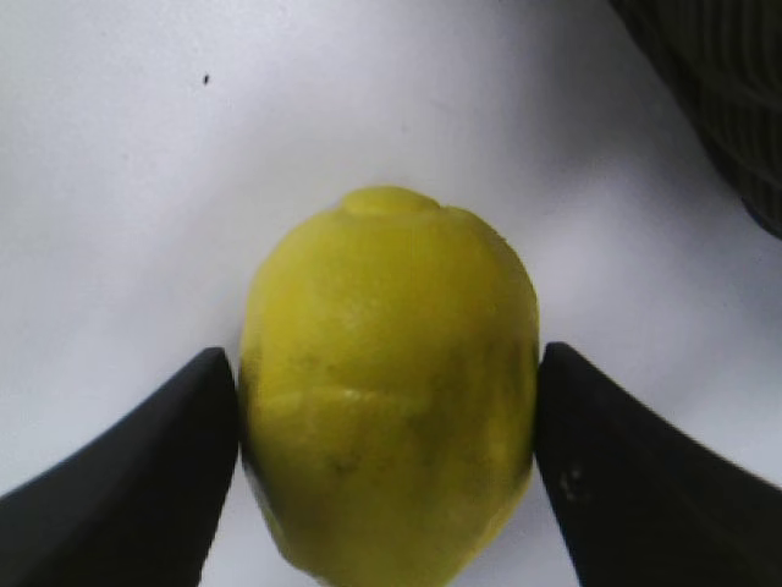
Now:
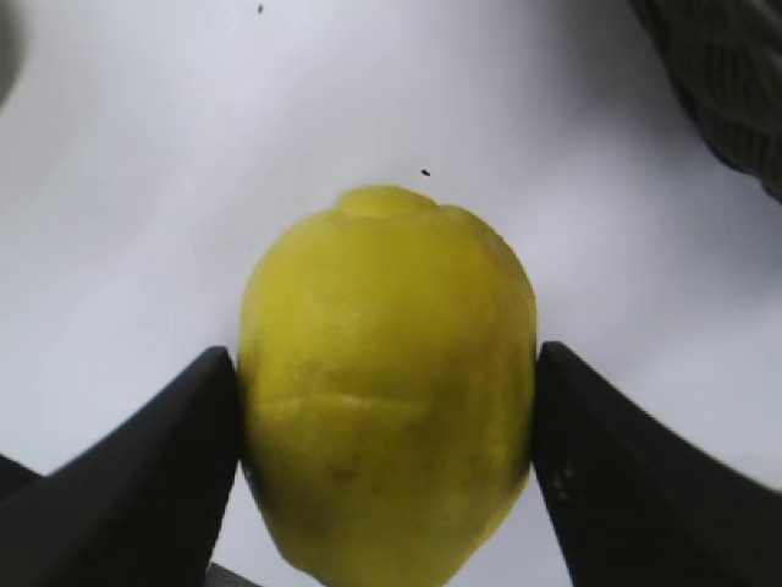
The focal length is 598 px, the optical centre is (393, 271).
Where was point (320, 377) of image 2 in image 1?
moved
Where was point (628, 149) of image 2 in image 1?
[641, 214]
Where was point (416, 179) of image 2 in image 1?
hidden
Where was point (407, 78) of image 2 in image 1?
[374, 146]
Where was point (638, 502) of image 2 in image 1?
on the gripper
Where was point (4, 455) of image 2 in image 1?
out of view
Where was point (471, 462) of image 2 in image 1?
moved
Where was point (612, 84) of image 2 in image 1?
[618, 141]
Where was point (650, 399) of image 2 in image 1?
hidden
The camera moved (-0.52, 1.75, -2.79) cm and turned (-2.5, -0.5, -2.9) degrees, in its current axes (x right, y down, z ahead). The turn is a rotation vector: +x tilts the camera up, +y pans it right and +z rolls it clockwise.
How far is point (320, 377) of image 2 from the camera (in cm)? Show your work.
Match in image 1: it moved, so can't triangulate
Estimated depth ≈ 9.7 cm
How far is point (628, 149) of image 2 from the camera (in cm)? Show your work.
Match in image 1: (641, 214)
Lens distortion: small
With the camera's turn undone = (641, 214) rotated by (2.5, 0.5, 2.9) degrees = (652, 200)
Parallax in y = 200 - 149 = 51 px
Pixels from centre = 200 - 271 = -71 px
Depth = (focal length * move down - pixels from centre * move ahead) / parallax = (598 * 1.75 - (-71) * (-2.79)) / 51 = (1046.5 - 198.09) / 51 = 848.41 / 51 = 16.6 cm
